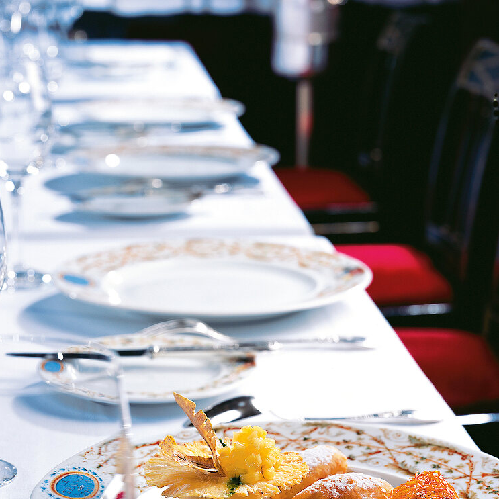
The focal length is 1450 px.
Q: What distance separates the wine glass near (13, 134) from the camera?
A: 130.2 centimetres.
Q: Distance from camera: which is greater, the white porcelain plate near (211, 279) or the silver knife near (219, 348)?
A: The white porcelain plate.
